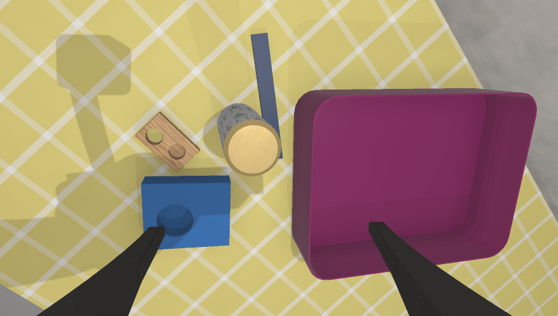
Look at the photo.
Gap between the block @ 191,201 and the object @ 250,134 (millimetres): 44
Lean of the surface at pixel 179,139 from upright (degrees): 90
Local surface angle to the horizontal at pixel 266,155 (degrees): 0
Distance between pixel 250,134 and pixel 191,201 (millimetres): 160
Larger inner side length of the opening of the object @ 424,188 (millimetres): 297
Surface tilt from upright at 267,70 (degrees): 90
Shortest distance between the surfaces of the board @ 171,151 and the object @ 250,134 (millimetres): 32
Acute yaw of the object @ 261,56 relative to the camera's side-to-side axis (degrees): 83
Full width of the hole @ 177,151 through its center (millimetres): 20
